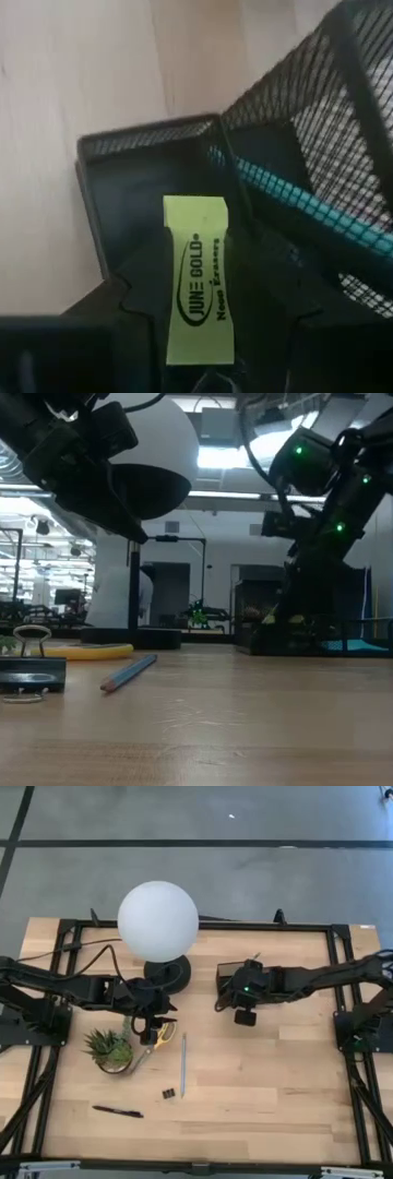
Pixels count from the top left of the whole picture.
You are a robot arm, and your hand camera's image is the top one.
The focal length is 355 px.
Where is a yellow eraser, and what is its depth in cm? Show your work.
Position in the image: (197, 278)
Edge pixels: (197, 196), (200, 365)
Apparent size = √((200 - 197)² + (365 - 196)²) = 169 px
Real size ≈ 4.7 cm
Distance = focal length · real size / apparent size = 355 · 4.7 / 169 = 9.9 cm
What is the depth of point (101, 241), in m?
0.139
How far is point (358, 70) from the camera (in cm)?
6.9
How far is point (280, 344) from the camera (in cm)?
6.7
